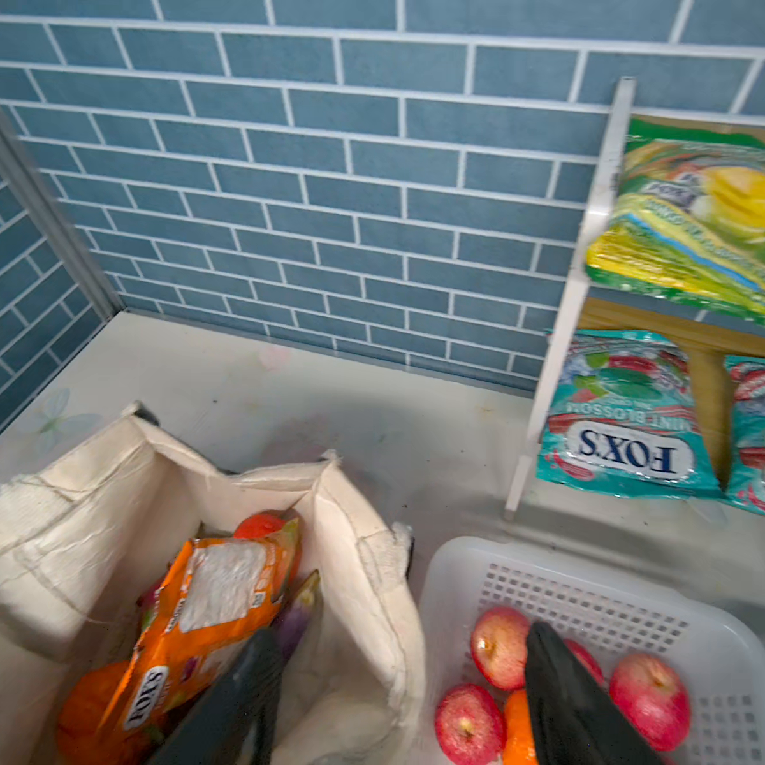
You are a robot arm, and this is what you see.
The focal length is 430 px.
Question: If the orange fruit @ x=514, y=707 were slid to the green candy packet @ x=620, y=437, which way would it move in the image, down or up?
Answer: up

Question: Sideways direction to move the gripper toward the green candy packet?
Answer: right

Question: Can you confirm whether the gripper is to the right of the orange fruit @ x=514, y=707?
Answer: no

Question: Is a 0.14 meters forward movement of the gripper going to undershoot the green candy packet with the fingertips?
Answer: yes

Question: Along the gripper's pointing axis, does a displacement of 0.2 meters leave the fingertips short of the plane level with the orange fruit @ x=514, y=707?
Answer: no

